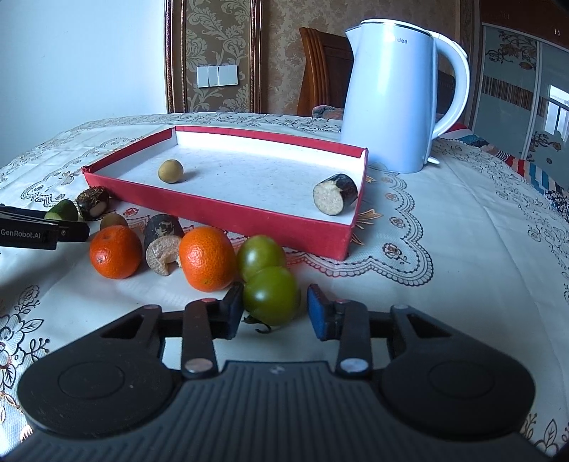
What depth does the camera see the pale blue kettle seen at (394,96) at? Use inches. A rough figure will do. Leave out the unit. 13
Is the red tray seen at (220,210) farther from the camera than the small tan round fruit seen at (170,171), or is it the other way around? small tan round fruit
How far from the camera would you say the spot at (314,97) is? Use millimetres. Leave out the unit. 1134
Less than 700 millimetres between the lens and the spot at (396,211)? yes
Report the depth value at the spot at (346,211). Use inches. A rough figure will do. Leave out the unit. 10
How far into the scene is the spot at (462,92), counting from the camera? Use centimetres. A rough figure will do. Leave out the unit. 30
